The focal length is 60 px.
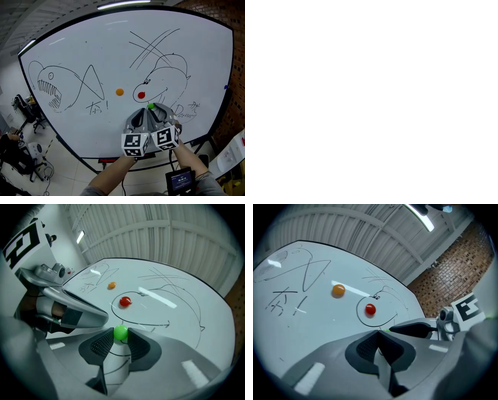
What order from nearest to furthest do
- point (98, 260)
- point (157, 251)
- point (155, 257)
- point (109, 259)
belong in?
point (109, 259)
point (157, 251)
point (155, 257)
point (98, 260)

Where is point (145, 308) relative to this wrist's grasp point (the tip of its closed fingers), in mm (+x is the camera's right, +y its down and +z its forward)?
(62, -33, 23)

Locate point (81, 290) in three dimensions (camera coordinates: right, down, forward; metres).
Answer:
(-0.187, -0.049, 0.234)

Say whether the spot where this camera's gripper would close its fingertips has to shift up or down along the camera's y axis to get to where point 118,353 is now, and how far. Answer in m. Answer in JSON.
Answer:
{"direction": "down", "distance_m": 0.046}

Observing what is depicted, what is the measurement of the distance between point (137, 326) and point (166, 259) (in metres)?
1.558

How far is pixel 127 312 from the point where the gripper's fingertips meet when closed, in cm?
4.2

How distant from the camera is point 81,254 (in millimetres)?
2375

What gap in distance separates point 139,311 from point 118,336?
0.071m

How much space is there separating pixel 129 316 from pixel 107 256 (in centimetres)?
258.0

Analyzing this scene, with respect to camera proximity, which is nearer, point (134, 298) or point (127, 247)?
point (134, 298)

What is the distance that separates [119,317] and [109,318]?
25mm

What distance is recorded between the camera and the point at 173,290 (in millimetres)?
143

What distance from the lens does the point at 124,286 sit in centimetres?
18.9

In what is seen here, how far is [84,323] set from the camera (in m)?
0.064

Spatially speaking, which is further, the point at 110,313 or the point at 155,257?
the point at 155,257

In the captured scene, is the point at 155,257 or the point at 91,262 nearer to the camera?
the point at 155,257

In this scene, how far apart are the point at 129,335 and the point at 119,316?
5.0cm

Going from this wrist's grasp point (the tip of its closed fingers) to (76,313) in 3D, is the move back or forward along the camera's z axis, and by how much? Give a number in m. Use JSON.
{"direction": "back", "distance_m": 0.054}

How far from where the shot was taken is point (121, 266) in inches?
11.96

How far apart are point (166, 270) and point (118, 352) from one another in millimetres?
350

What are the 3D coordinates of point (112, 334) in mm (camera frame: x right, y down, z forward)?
(-18, 62, 95)

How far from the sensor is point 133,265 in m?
0.284

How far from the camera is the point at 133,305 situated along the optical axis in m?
0.141

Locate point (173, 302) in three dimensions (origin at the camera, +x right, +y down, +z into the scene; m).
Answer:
(0.136, 0.004, 0.123)

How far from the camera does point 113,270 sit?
0.284 metres

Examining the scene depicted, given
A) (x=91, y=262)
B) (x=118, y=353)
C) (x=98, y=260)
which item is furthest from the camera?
(x=91, y=262)

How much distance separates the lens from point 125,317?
0.126 m
